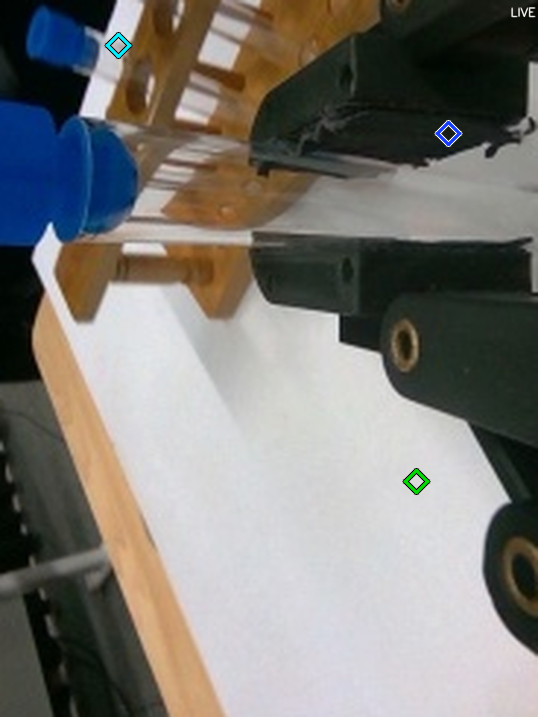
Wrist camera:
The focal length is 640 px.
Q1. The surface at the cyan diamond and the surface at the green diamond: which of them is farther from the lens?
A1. The surface at the green diamond.

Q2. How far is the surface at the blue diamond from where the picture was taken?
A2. 78 mm.

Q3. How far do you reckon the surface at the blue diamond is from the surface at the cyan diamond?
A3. 177 mm.

